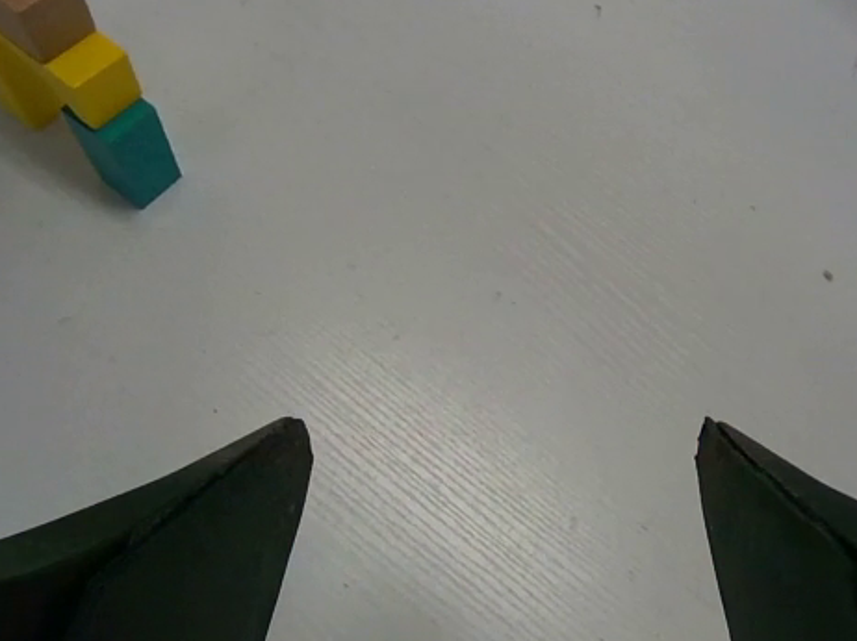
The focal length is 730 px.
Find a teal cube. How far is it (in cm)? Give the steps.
Location: (130, 152)
Opposite edges: (93, 164), (162, 129)
Apparent span = sqrt((162 - 93)^2 + (164 - 129)^2) = 77 px
Actual span: about 3.4 cm
Distance from the camera = focal length * actual span / apparent span = 730 * 3.4 / 77 = 32.2 cm
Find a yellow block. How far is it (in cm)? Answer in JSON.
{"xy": [19, 91], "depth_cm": 30.9}
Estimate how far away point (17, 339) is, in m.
0.30
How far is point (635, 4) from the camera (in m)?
0.44
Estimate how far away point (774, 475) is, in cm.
11.1
